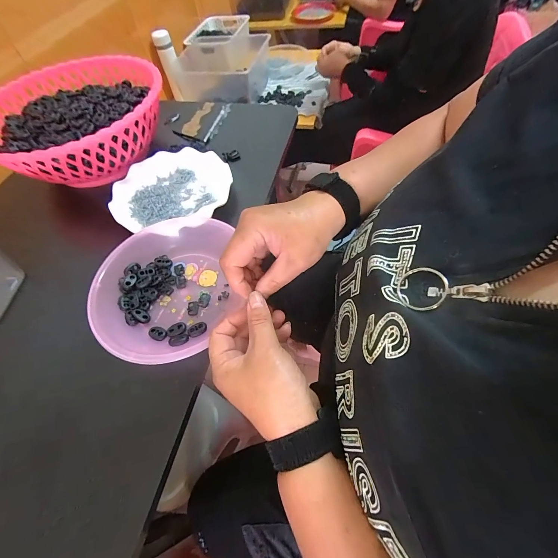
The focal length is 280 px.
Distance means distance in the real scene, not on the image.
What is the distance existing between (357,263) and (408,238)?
48mm

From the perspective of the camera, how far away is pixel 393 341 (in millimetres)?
172

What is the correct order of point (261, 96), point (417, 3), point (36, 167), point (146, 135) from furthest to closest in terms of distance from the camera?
1. point (261, 96)
2. point (417, 3)
3. point (146, 135)
4. point (36, 167)

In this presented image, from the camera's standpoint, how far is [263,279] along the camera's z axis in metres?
0.266

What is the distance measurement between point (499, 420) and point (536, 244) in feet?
0.304

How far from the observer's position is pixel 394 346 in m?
0.170

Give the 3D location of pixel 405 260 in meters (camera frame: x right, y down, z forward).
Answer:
(0.087, -0.013, 0.195)

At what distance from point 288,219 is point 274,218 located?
0.013m

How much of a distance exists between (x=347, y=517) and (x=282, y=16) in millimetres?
1904

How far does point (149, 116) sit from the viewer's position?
445mm

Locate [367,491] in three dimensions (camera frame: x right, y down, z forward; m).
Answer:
(0.056, 0.134, 0.179)

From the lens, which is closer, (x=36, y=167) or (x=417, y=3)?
(x=36, y=167)

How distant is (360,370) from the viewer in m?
0.191

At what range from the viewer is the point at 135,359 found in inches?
11.40

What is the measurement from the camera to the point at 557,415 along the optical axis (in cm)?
11.2

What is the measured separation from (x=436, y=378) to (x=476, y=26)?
0.974m

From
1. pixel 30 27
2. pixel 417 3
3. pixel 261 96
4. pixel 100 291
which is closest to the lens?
pixel 100 291

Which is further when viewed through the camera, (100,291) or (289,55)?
(289,55)

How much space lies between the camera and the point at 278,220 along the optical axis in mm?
247

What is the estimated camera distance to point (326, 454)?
204 millimetres

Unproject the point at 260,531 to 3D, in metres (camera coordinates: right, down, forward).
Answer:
(-0.025, 0.343, 0.386)

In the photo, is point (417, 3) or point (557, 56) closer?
point (557, 56)

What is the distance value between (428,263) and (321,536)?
7.34 inches
